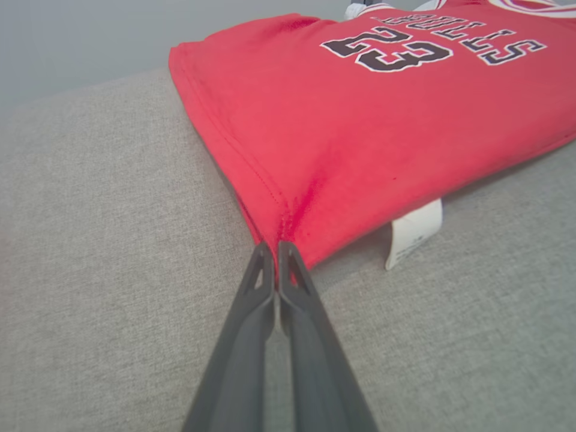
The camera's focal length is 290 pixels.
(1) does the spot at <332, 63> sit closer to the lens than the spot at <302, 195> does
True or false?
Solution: false
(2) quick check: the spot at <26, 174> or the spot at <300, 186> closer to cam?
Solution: spot at <300, 186>
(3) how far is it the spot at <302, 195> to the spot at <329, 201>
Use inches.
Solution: 0.5
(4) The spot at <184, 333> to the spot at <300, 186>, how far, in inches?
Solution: 3.3
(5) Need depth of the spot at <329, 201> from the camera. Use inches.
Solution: 5.2
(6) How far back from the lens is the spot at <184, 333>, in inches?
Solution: 4.9
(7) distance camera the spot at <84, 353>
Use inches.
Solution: 4.8
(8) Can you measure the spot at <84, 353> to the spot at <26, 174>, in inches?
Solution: 5.7
